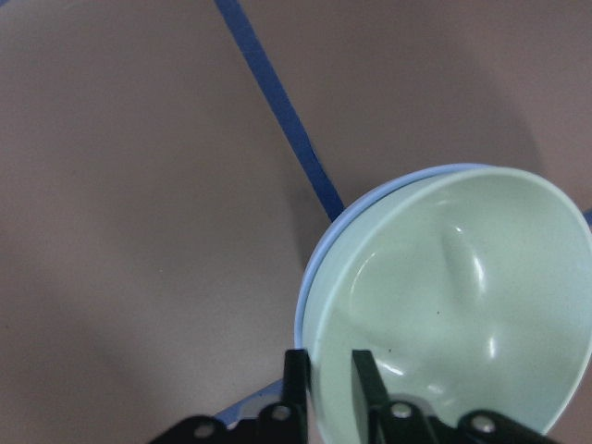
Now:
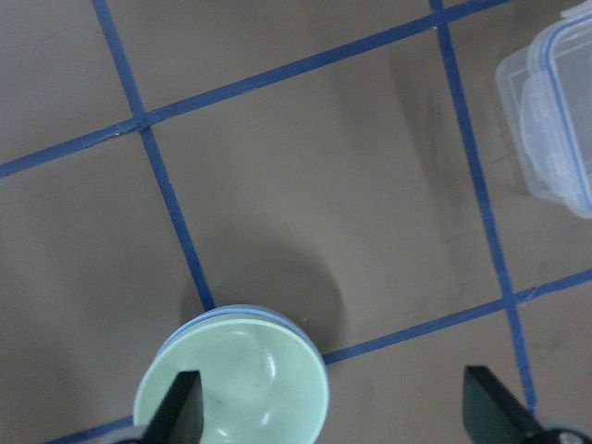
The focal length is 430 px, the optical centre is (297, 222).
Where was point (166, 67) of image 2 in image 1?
out of view
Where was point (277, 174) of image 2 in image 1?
out of view
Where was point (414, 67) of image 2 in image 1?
out of view
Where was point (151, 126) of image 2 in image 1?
out of view
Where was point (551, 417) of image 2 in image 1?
out of view
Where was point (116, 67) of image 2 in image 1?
out of view
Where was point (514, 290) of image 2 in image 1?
out of view
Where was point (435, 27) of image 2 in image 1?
out of view
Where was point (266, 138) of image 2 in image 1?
out of view
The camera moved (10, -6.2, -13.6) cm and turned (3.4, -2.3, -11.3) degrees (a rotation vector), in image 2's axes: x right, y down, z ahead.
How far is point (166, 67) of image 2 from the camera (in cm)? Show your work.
Match in image 1: out of view, so can't triangulate
Depth ~ 32.8 cm
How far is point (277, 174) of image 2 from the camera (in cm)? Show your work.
Match in image 1: out of view, so can't triangulate
Depth ~ 34.3 cm
